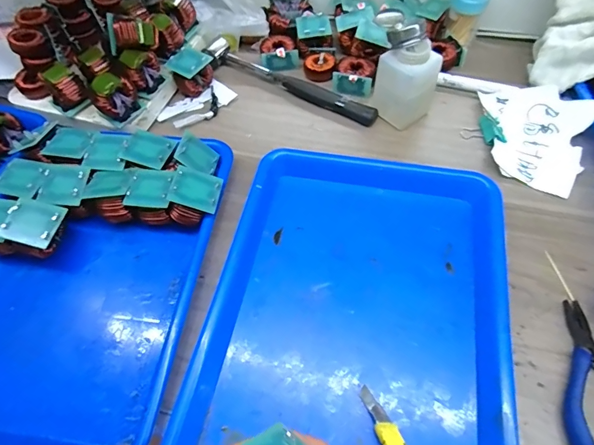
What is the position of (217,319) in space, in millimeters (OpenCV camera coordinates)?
(-69, 86, 339)

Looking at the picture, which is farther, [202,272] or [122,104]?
[122,104]

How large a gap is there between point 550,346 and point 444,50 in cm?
39.1

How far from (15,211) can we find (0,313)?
4.01 inches

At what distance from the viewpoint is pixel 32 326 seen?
0.370m

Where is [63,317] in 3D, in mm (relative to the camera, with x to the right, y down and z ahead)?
(-227, 92, 374)

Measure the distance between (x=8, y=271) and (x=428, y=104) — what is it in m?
0.514

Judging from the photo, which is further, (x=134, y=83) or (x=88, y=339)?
(x=134, y=83)

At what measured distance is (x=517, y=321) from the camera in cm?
34.5

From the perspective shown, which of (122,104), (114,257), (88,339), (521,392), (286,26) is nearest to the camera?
(521,392)

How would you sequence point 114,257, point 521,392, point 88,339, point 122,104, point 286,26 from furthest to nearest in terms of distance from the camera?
1. point 286,26
2. point 122,104
3. point 114,257
4. point 88,339
5. point 521,392

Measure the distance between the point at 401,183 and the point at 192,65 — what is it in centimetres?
30.6

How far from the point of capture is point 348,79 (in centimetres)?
49.7

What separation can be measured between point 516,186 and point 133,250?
0.422 m

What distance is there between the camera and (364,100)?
51.3 centimetres

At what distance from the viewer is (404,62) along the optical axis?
42.3cm

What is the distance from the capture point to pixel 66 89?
17.98 inches

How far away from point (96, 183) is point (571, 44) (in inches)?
22.35

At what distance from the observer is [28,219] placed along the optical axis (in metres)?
0.379

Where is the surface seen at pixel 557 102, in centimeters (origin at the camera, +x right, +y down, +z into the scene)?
(31.6, -14.6, 46.7)

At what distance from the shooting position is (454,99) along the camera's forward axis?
19.56 inches

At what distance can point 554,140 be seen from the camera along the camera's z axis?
444 millimetres
